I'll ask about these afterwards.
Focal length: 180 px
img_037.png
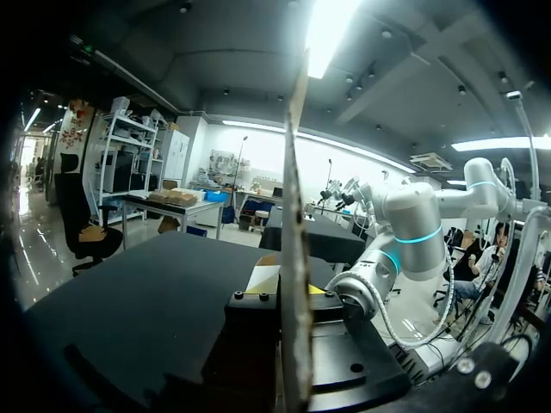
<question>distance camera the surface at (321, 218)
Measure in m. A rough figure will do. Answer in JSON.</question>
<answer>{"estimate_m": 2.0}</answer>
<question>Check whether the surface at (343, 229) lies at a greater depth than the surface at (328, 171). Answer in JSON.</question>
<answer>{"estimate": false}</answer>
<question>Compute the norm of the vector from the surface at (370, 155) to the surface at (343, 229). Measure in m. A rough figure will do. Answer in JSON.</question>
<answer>{"estimate_m": 4.0}</answer>
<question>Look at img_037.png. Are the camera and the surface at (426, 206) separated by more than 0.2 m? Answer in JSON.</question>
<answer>{"estimate": true}</answer>
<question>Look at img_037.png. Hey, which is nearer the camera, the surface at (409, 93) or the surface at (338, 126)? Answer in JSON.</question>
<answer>{"estimate": "surface at (409, 93)"}</answer>
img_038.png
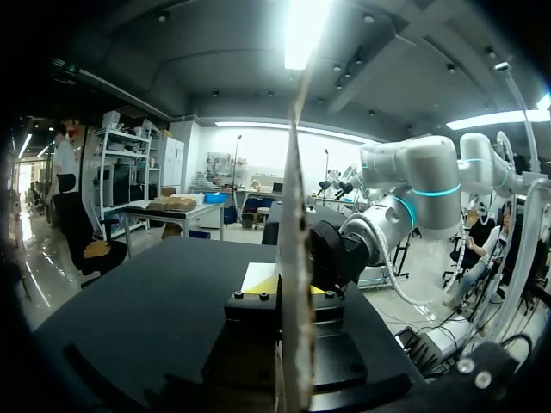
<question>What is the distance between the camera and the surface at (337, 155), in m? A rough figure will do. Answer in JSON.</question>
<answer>{"estimate_m": 4.7}</answer>
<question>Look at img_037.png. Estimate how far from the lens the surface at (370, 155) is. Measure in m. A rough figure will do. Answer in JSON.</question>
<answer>{"estimate_m": 4.6}</answer>
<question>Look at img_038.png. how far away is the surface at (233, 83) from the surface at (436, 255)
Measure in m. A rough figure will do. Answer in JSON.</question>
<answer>{"estimate_m": 5.7}</answer>
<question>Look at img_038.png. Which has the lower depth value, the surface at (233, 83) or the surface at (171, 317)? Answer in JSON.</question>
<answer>{"estimate": "surface at (171, 317)"}</answer>
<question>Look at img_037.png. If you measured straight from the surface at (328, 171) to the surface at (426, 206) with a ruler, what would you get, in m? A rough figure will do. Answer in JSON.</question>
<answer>{"estimate_m": 4.8}</answer>
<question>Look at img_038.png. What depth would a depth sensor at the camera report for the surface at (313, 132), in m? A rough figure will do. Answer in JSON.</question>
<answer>{"estimate_m": 4.6}</answer>
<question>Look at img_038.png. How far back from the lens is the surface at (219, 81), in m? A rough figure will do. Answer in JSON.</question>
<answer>{"estimate_m": 3.1}</answer>
